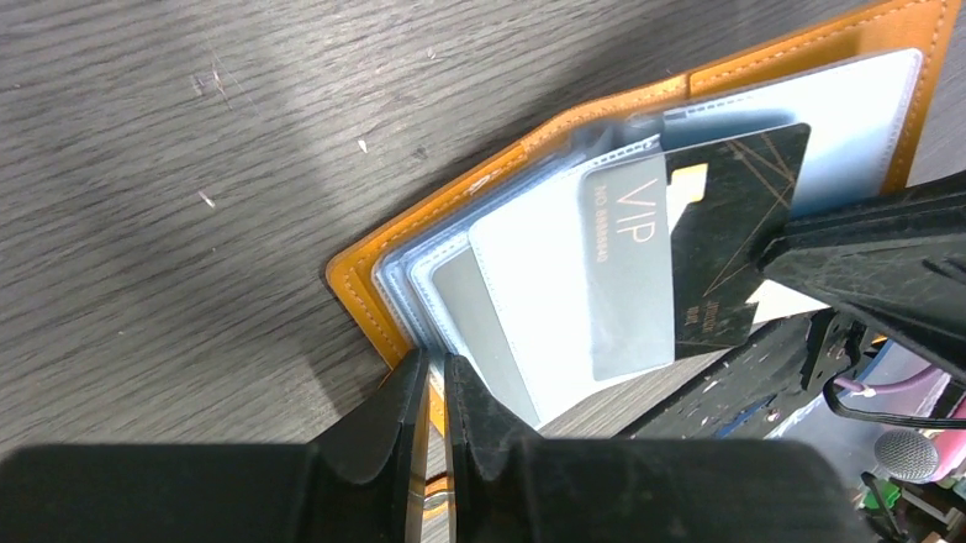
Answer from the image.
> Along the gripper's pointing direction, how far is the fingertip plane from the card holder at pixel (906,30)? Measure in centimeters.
I'd say 4.2 cm.
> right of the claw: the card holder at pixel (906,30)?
yes
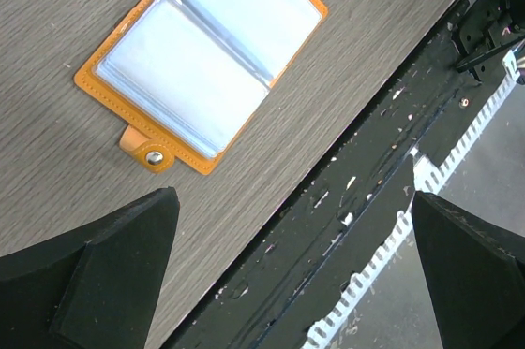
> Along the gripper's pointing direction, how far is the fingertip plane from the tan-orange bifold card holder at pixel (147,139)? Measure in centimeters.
I'd say 8.8 cm.
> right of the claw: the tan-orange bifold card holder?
no
